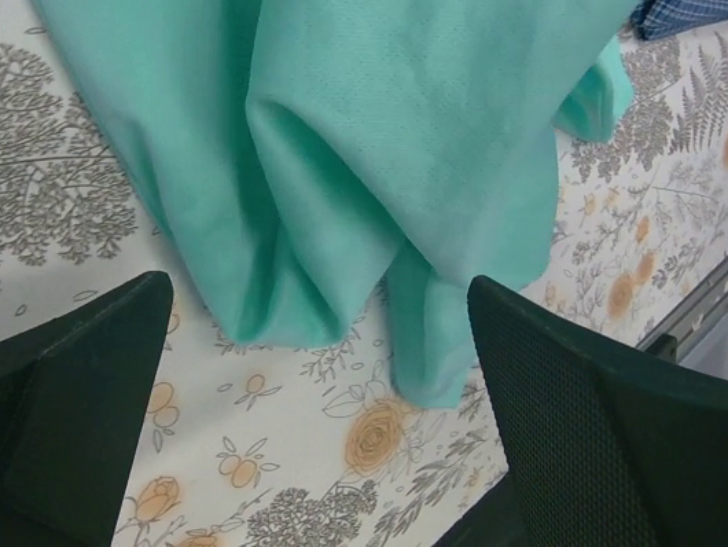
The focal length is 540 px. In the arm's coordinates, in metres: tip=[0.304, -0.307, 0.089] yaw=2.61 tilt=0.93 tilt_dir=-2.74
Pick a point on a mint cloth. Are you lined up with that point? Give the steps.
Mint cloth: at (323, 76)
Where the gripper would land, going straight down: (230, 254)
Offset right in the image ≈ 0.013 m
Offset up in the image ≈ 0.057 m
Image right, in the arm's axes = (cos(yaw), sin(yaw)) = (cos(2.61), sin(2.61)) = (-0.862, 0.507)
Image up, in the arm's axes = (-sin(yaw), cos(yaw)) = (-0.507, -0.862)
Move = offset right × image right + offset up × image up = 0.013 × (-0.862, 0.507) + 0.057 × (-0.507, -0.862) = (-0.040, -0.043) m
Target = tip + move = (0.304, -0.307) + (-0.040, -0.043) = (0.264, -0.350) m
Distance to move = √((-0.040)² + (-0.043)²) = 0.059 m
Lined up (within 0.02 m)? 0.059 ≥ 0.02, so no
